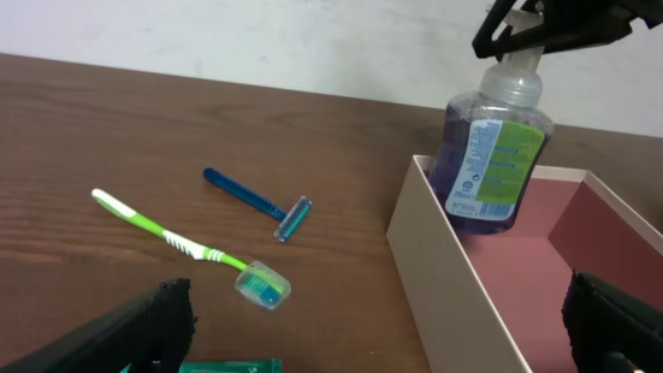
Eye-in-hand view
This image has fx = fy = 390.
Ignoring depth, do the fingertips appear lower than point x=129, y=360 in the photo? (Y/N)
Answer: N
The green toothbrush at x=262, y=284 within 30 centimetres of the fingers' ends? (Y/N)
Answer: Y
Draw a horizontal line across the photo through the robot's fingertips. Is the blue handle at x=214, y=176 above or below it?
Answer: above
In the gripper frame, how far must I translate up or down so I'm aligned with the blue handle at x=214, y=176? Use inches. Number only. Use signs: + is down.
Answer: 4.4
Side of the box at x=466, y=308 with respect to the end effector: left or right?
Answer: right
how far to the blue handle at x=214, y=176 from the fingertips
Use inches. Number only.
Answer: 12.8
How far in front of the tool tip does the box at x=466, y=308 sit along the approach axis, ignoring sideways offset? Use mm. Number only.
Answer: 101
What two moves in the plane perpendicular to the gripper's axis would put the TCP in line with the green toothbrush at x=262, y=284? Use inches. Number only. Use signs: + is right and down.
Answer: (-3.2, 5.5)
